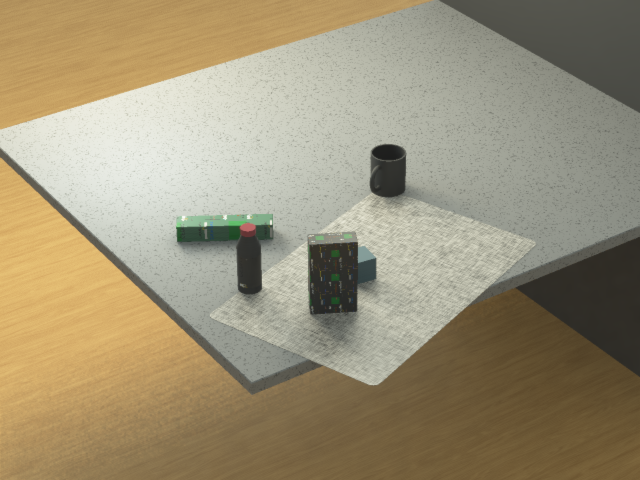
<question>Under 1.7 m from the camera, the surface at (363,270)?</question>
<answer>No</answer>
<question>From the surface at (289,343), how far is the bottle at pixel (249,260) in m? Reply in plain English.</question>
<answer>My estimate is 0.20 m.</answer>
<question>quick q: the mug at pixel (388,170) under 1.8 m from the cam?</question>
<answer>No</answer>
<question>In terms of distance from the camera, does the surface at (537,292) exceed the box at pixel (333,273)?</question>
<answer>Yes</answer>
<question>What's the extra depth of the surface at (118,423) beyond the bottle at pixel (249,260) in m? Reply in plain English.</question>
<answer>Roughly 0.84 m.</answer>
<question>i need the depth for the surface at (289,343)
Report lengths in m. Reply in plain English.</question>
<answer>It's roughly 3.23 m from the lens.</answer>
<question>please estimate depth for the surface at (185,220)
Report lengths in m. Reply in plain English.</question>
<answer>It's 3.54 m away.</answer>
